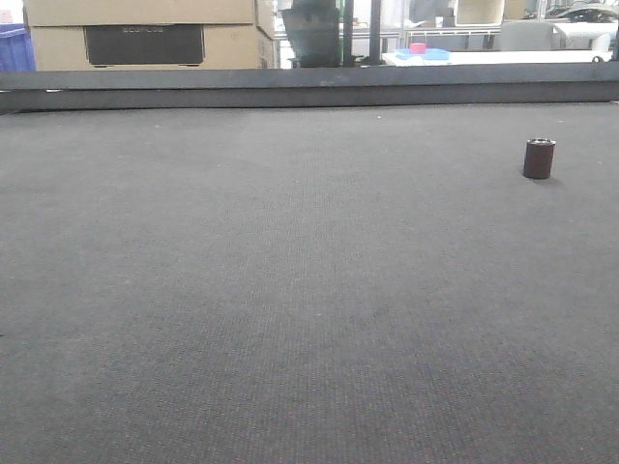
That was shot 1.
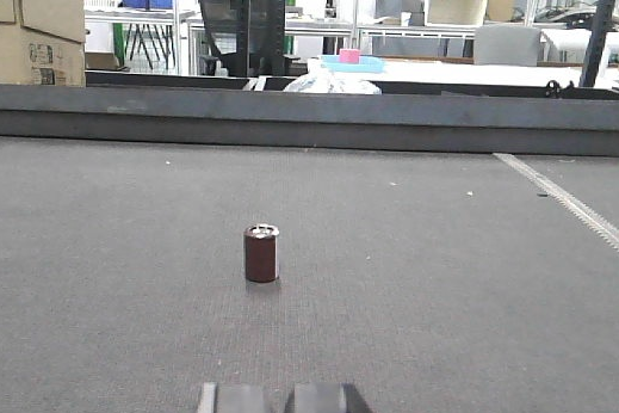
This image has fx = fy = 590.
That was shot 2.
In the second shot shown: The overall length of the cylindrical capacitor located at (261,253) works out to 2.0 in.
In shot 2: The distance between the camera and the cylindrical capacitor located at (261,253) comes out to 19.6 in.
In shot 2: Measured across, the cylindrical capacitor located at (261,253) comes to 1.1 in.
